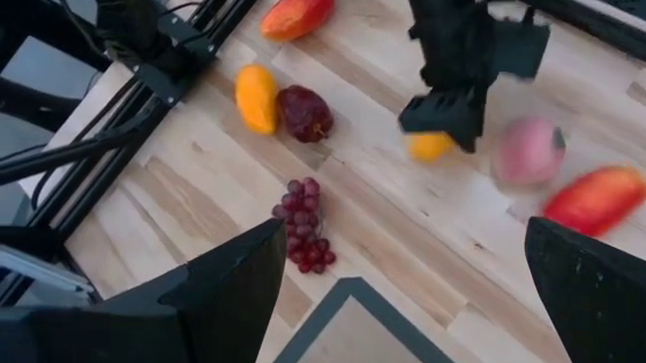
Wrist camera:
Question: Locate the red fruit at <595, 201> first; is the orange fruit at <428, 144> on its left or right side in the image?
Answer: left

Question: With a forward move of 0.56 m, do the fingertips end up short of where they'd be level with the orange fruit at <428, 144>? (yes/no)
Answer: no

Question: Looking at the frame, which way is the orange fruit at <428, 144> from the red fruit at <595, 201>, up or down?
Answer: up

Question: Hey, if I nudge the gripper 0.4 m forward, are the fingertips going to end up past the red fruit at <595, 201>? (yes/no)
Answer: yes

